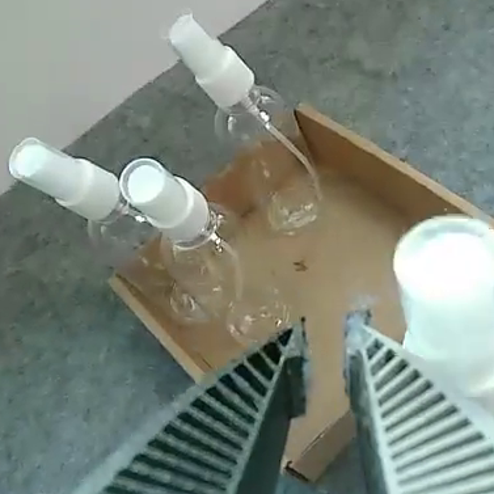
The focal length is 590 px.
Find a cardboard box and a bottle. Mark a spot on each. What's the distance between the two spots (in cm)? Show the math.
Cardboard box: pixel (334, 266), depth ≈ 34.2 cm
Bottle: pixel (256, 118), depth ≈ 29.3 cm
Offset across the image ≈ 8.5 cm
Depth offset = 34.2 − 29.3 = 4.9 cm
Distance = √(offset across the image² + depth offset²) = √(8.5² + 4.9²) = 9.8 cm
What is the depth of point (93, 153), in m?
0.44
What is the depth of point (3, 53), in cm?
39.0
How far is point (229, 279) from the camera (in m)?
0.32
